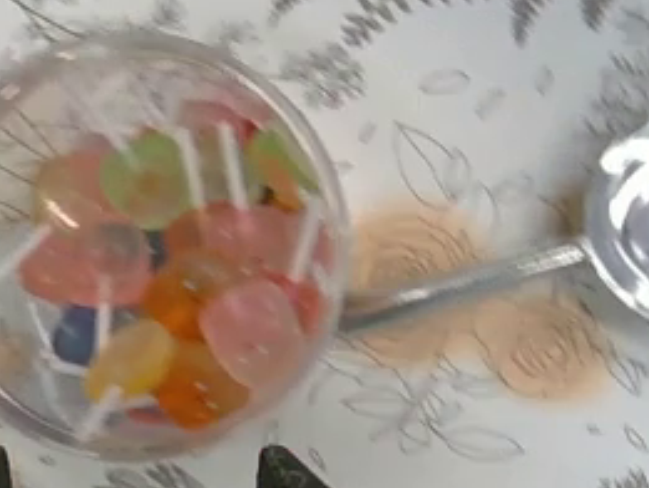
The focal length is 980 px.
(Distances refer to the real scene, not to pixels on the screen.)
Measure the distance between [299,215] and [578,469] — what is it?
11.7 centimetres

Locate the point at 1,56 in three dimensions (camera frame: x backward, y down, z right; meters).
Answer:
(-0.282, -0.056, -0.095)

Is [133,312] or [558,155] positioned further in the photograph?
[558,155]

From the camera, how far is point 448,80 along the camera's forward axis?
0.284 metres

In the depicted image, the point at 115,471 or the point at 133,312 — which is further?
the point at 115,471

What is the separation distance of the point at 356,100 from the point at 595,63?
6.3 cm

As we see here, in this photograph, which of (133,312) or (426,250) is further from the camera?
(426,250)

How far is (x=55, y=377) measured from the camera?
0.201 metres

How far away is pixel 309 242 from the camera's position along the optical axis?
0.719 feet

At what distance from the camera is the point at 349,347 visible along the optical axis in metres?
0.280

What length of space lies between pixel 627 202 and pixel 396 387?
7.6 centimetres

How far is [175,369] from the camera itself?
0.211m

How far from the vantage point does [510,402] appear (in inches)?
11.05

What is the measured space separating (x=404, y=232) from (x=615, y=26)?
7.7 centimetres

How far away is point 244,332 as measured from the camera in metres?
0.209

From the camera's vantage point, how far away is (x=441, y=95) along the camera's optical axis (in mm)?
283

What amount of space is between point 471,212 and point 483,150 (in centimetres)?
1.7

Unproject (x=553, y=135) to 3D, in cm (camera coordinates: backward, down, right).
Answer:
(-28.3, -2.8, 6.0)

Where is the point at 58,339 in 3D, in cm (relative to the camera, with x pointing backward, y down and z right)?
(-20.5, 2.0, -5.7)

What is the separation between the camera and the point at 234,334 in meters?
0.210
